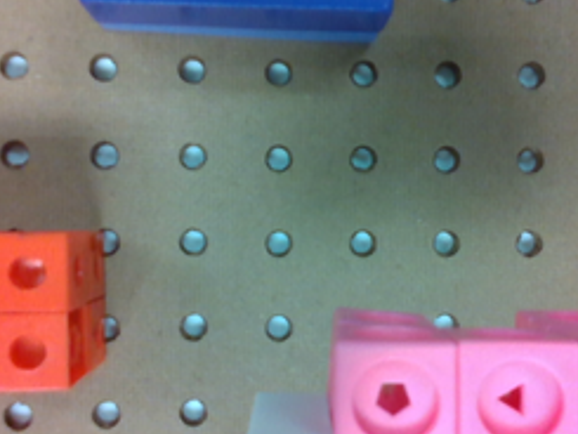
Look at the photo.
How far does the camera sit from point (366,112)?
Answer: 21.7 centimeters
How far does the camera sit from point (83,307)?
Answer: 19.2 centimeters
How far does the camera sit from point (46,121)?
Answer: 21.4 centimeters
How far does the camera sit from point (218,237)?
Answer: 21.6 centimeters
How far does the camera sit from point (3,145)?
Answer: 21.4 centimeters
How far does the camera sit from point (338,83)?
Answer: 21.7 centimeters
